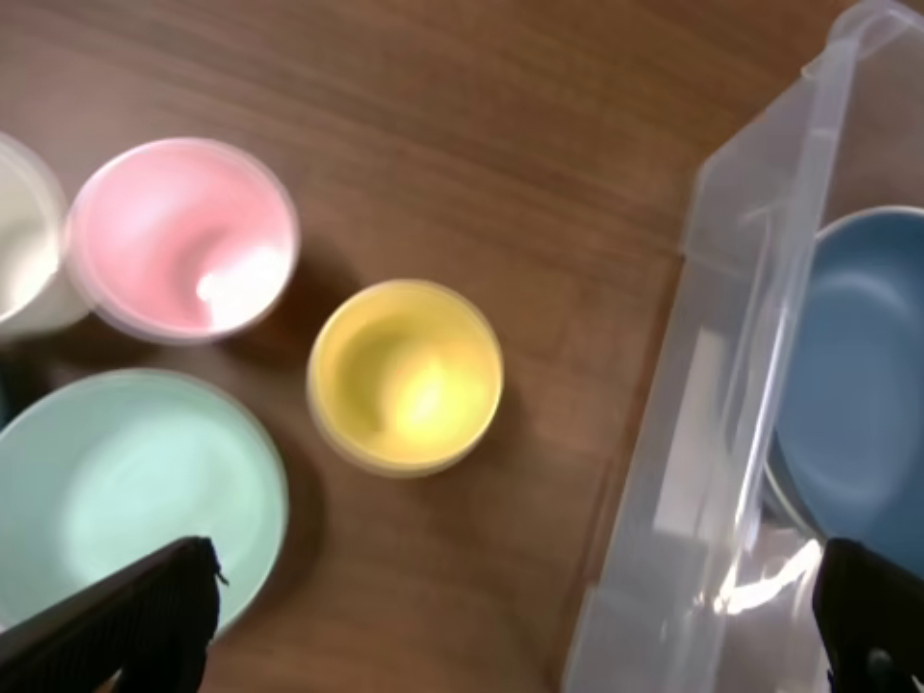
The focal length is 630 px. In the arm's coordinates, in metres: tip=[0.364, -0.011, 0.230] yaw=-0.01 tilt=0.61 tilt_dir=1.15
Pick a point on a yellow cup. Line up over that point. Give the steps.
Yellow cup: at (407, 357)
Where the gripper would land: (409, 467)
Error right in the picture ≈ 0.005 m
Error up in the picture ≈ 0.050 m
Picture right, in the arm's axes = (cos(yaw), sin(yaw)) = (cos(-0.01), sin(-0.01)) = (1.000, -0.010)
Picture up, in the arm's axes = (-sin(yaw), cos(yaw)) = (0.010, 1.000)
Move = error right × picture right + error up × picture up = 0.005 × (1.000, -0.010) + 0.050 × (0.010, 1.000) = (0.005, 0.050) m
New position = tip + move = (0.364, -0.011) + (0.005, 0.050) = (0.369, 0.039) m
Length of the move = √(0.005² + 0.050²) = 0.050 m
Lined up before moving (within 0.02 m)? 0.050 ≥ 0.02, so no
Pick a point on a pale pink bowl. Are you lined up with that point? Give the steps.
Pale pink bowl: at (183, 218)
Where the gripper would land: (409, 467)
Error right in the picture ≈ -0.102 m
Error up in the picture ≈ 0.111 m
Picture right, in the arm's axes = (cos(yaw), sin(yaw)) = (cos(-0.01), sin(-0.01)) = (1.000, -0.010)
Picture up, in the arm's axes = (-sin(yaw), cos(yaw)) = (0.010, 1.000)
Move = error right × picture right + error up × picture up = -0.102 × (1.000, -0.010) + 0.111 × (0.010, 1.000) = (-0.101, 0.112) m
New position = tip + move = (0.364, -0.011) + (-0.101, 0.112) = (0.263, 0.101) m
Length of the move = √((-0.101)² + 0.112²) = 0.151 m
Lined up (within 0.02 m)? 0.151 ≥ 0.02, so no
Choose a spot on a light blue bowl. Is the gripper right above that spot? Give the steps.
Light blue bowl: at (915, 422)
Where the gripper would land: (409, 467)
Error right in the picture ≈ 0.319 m
Error up in the picture ≈ 0.015 m
Picture right, in the arm's axes = (cos(yaw), sin(yaw)) = (cos(-0.01), sin(-0.01)) = (1.000, -0.010)
Picture up, in the arm's axes = (-sin(yaw), cos(yaw)) = (0.010, 1.000)
Move = error right × picture right + error up × picture up = 0.319 × (1.000, -0.010) + 0.015 × (0.010, 1.000) = (0.319, 0.012) m
New position = tip + move = (0.364, -0.011) + (0.319, 0.012) = (0.683, 0.001) m
Length of the move = √(0.319² + 0.012²) = 0.319 m
Lined up (within 0.02 m)? 0.319 ≥ 0.02, so no
